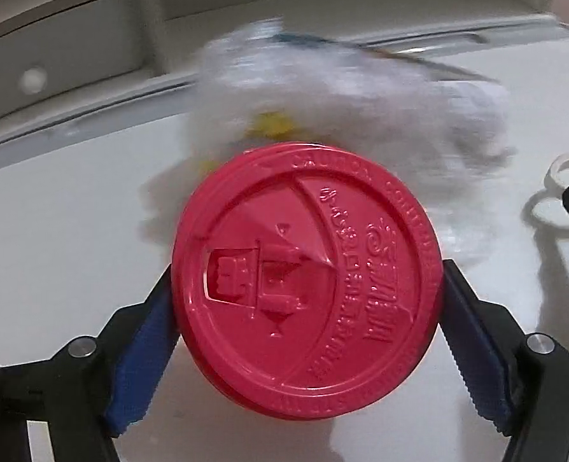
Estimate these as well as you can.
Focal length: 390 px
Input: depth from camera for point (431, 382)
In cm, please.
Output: about 16.0 cm
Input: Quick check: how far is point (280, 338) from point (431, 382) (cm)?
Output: about 9.6 cm
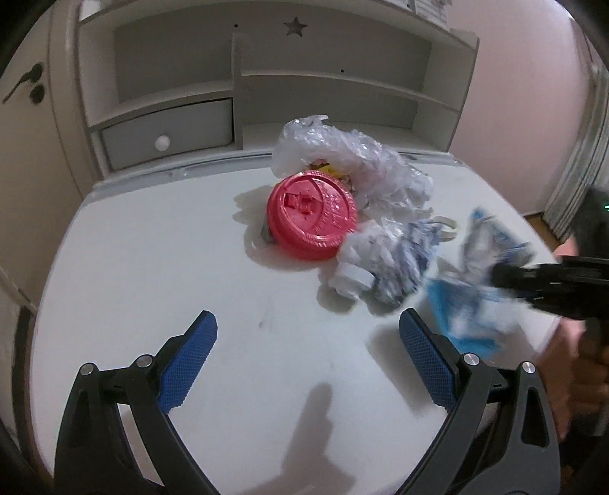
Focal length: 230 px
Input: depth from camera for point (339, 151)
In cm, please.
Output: about 20.5 cm
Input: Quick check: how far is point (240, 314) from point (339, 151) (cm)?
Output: about 16.7 cm
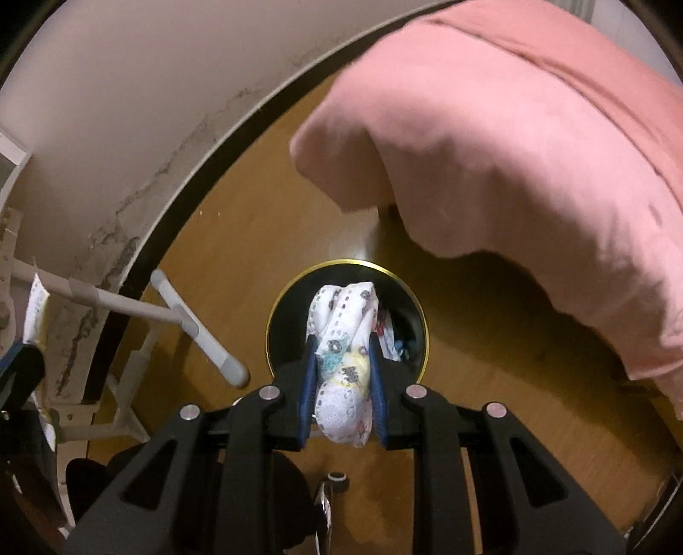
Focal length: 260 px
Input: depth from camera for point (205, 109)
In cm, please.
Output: about 63.4 cm
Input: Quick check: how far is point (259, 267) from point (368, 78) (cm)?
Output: about 57.9 cm
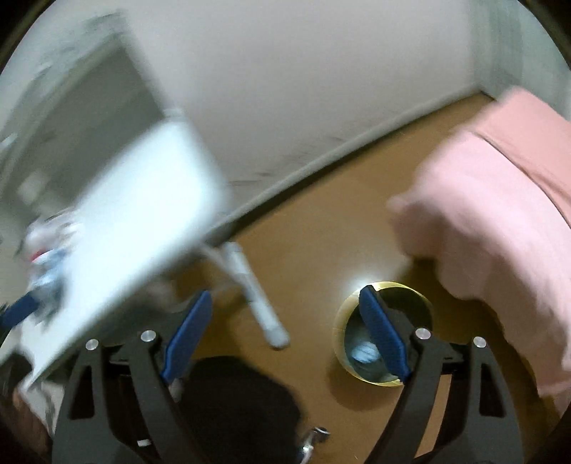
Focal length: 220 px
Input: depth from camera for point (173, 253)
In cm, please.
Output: about 16.3 cm
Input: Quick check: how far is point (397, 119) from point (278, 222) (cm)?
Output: about 96.2 cm
